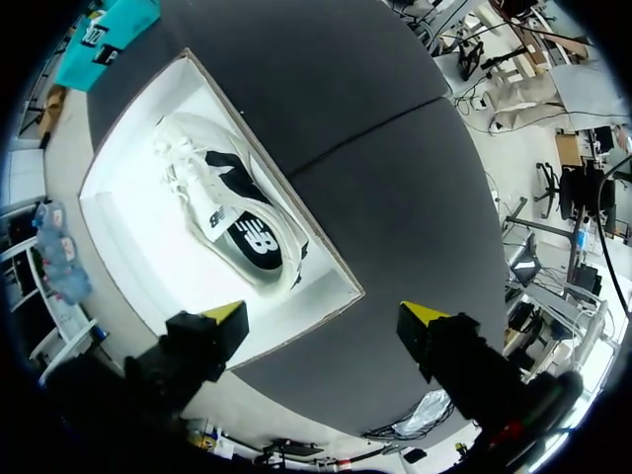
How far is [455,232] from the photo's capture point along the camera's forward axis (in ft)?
1.114

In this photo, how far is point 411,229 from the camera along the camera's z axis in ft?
1.068

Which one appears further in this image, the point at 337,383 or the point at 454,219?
the point at 337,383

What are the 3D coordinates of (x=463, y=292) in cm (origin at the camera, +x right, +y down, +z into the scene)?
(32.5, 13.7, 37.7)

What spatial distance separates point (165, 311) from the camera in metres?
0.254

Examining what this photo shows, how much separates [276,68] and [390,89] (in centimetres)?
18.8

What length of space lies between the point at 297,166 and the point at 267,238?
11.1 centimetres

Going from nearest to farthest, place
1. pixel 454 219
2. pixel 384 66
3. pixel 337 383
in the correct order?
pixel 384 66, pixel 454 219, pixel 337 383

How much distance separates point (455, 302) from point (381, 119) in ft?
1.336

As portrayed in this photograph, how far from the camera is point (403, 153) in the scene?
0.297 metres

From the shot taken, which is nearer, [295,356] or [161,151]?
[161,151]

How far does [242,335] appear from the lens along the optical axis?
0.093 metres

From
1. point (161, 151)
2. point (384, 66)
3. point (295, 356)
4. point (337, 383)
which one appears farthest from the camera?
point (337, 383)

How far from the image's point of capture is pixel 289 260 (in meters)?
0.215

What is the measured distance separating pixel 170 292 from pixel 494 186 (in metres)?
1.887

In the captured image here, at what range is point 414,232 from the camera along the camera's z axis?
0.328 m

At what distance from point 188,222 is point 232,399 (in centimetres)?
51.1

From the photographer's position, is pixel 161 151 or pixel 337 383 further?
pixel 337 383

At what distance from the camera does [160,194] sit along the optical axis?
10.34 inches

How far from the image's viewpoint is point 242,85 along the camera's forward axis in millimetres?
245

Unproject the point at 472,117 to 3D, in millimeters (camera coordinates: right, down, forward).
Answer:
(1104, -839, 1033)

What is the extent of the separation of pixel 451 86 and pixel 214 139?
1.063 m

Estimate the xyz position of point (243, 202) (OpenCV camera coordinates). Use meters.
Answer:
(-0.076, -0.029, 0.196)
